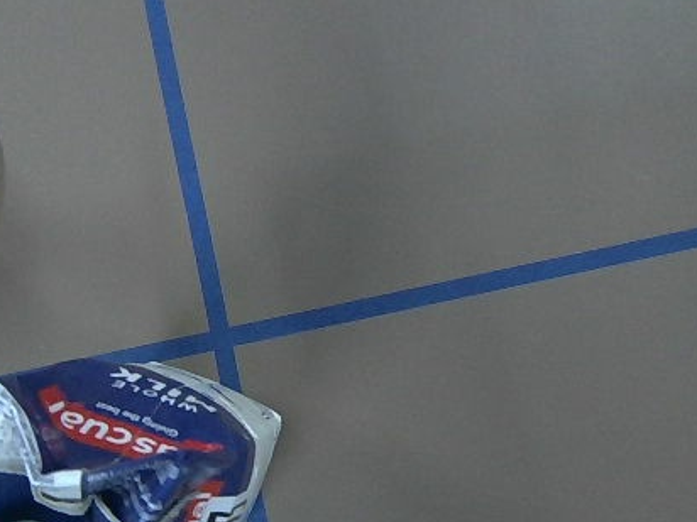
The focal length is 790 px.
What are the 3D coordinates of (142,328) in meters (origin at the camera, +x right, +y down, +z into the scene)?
(-0.103, 0.034, 0.393)

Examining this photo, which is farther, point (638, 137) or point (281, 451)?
point (638, 137)

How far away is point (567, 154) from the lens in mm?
412

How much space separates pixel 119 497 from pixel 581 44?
0.333m

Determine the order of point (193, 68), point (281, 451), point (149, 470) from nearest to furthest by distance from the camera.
point (149, 470), point (281, 451), point (193, 68)

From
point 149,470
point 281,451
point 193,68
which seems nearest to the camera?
point 149,470

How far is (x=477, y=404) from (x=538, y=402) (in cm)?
3.0

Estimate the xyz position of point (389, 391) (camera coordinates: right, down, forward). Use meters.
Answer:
(0.021, 0.065, 0.392)

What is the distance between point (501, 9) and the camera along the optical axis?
0.422 meters

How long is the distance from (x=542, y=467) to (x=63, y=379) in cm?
24.4

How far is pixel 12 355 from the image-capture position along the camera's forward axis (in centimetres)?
38.9

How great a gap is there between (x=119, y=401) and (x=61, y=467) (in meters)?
0.044

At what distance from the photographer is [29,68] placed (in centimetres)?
41.1

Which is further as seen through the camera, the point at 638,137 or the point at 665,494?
the point at 638,137

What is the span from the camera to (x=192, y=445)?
236 mm

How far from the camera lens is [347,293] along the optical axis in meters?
0.398

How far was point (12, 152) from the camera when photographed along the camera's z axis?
404mm

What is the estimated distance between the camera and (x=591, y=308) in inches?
15.78

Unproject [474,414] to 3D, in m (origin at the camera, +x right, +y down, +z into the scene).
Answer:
(0.063, 0.077, 0.392)

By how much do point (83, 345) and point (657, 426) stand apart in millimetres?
290

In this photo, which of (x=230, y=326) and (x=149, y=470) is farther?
(x=230, y=326)

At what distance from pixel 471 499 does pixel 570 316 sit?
4.11 inches

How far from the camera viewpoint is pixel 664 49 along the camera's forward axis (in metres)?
0.421
